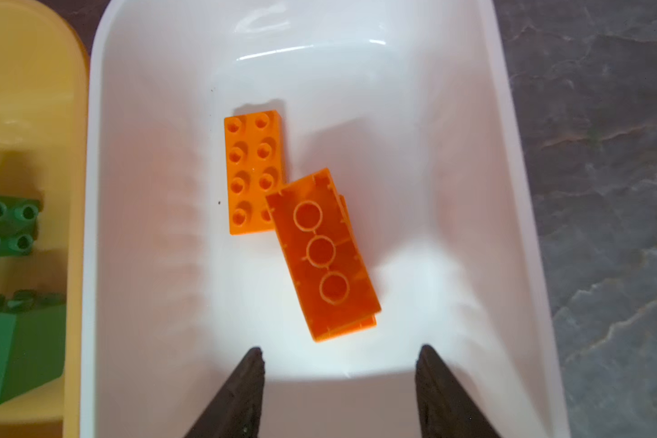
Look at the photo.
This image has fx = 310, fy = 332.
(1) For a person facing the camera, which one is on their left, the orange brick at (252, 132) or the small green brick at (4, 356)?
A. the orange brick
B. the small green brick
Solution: A.
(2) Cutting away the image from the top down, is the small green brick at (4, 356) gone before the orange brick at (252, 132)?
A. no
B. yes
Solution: A.
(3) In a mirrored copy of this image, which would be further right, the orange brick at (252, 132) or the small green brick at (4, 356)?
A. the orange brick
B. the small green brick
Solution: B.
